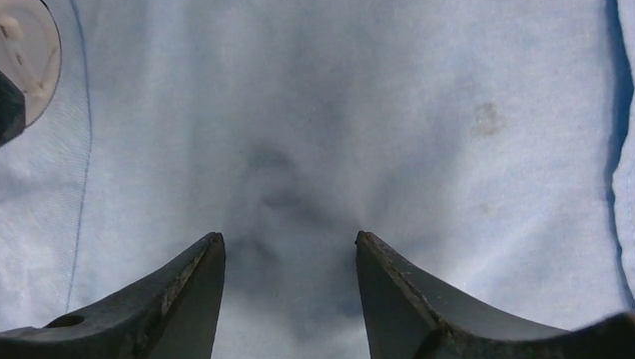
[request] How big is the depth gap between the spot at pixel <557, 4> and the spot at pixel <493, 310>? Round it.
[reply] Approximately 7 cm.
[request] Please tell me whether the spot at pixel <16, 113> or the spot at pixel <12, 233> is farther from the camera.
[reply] The spot at pixel <12, 233>.
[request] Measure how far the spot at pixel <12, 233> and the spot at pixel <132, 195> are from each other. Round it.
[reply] Approximately 5 cm.
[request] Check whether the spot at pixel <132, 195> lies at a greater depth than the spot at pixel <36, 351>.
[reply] Yes.
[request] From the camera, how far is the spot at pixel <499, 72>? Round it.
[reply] Approximately 15 cm.
